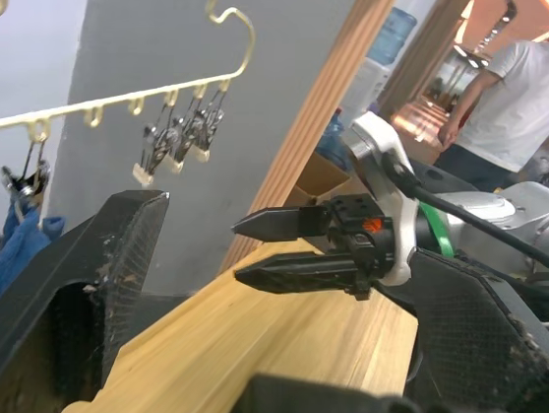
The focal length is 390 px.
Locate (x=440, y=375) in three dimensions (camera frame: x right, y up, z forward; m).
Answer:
(0.036, -0.037, 0.084)

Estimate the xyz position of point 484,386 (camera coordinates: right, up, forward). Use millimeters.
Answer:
(39, -33, 70)

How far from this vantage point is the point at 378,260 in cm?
23.6

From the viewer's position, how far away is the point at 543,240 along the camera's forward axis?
26.1 cm

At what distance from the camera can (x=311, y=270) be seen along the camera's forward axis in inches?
9.00

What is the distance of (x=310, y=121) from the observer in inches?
24.22

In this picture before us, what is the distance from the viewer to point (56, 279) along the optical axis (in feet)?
0.194

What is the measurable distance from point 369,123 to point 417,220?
0.077m

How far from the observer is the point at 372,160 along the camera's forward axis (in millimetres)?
215

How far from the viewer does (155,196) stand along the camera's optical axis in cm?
8.9

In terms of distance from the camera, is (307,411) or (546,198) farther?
(546,198)

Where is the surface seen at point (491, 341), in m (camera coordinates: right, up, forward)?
(0.041, -0.025, 0.072)

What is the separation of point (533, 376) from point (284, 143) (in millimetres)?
592

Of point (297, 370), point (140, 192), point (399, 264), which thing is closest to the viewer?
point (140, 192)

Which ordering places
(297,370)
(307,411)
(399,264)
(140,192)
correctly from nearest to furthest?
1. (307,411)
2. (140,192)
3. (399,264)
4. (297,370)

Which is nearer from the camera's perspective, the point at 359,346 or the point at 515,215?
the point at 515,215

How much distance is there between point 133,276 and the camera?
73 mm

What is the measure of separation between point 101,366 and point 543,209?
11.76 inches

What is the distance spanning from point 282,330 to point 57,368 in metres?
0.473

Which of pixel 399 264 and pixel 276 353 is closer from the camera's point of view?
pixel 399 264

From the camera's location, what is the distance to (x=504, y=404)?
66mm

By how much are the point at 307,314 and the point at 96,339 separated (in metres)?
0.514
